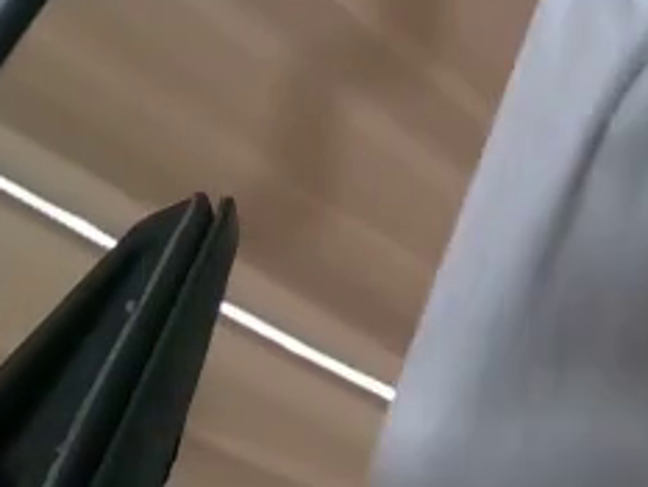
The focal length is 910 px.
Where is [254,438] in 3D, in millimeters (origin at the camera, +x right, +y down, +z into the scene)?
(-58, 167, 826)

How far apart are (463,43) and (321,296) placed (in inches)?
10.02

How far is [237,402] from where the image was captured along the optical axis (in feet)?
2.60

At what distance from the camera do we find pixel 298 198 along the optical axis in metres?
0.79

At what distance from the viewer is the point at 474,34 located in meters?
0.81

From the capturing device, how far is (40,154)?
674 millimetres

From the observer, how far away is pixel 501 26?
814mm

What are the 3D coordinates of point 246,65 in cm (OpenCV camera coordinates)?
(-5.6, -13.6, 72.3)

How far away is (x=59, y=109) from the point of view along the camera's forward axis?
696mm

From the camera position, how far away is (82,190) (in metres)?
0.69

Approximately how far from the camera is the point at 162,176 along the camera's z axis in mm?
729

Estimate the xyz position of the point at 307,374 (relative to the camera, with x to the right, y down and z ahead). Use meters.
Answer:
(-0.012, 0.108, 0.792)

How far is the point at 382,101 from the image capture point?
30.13 inches
